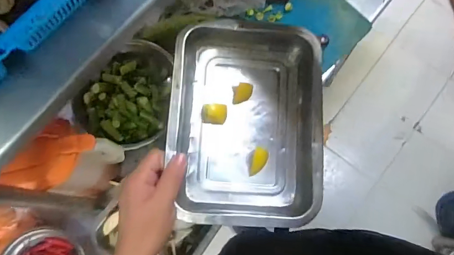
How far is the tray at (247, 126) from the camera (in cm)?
45.6
